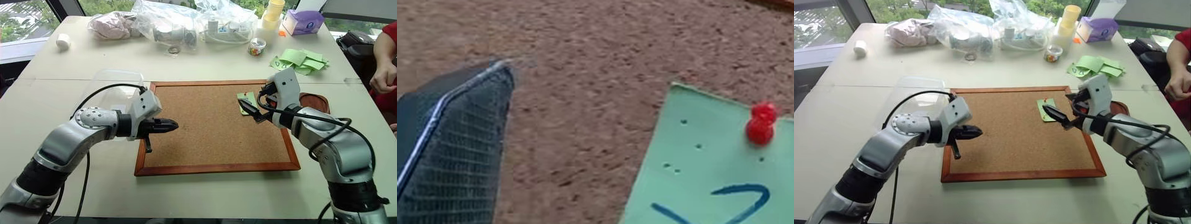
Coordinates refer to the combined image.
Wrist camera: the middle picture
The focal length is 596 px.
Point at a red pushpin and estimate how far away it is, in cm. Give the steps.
Position in the image: (759, 123)
Opposite edges: (757, 146), (765, 101)
Size in pixels = sqrt((765 - 757)**2 + (146 - 101)**2) = 46 px
Physical size ~ 1.2 cm
Depth = focal length * physical size / size in pixels = 596 * 1.2 / 46 = 15.5 cm
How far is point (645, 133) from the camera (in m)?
0.159
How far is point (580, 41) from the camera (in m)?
0.177
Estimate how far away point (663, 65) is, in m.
0.171
